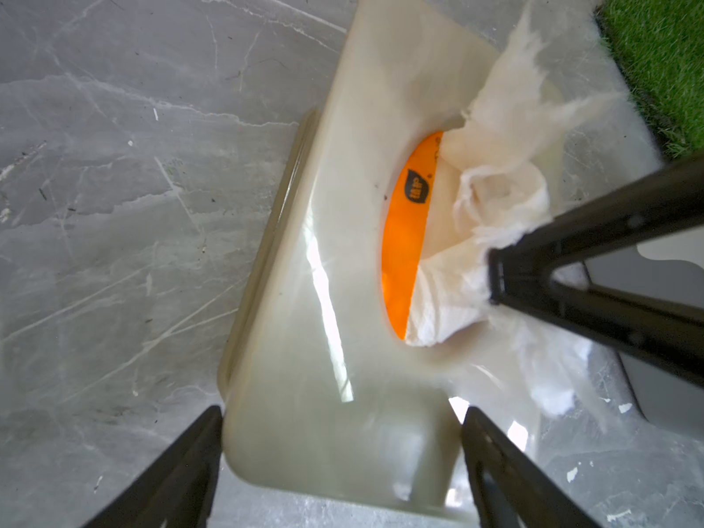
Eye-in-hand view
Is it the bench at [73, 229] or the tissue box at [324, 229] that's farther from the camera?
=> bench
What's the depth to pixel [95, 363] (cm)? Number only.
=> 14.5
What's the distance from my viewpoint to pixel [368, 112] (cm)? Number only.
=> 9.7
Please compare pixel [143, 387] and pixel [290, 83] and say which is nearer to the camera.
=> pixel [143, 387]
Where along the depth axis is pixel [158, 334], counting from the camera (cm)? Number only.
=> 15.6
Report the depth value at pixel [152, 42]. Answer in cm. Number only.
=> 17.9
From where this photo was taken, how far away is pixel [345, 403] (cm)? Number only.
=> 9.0
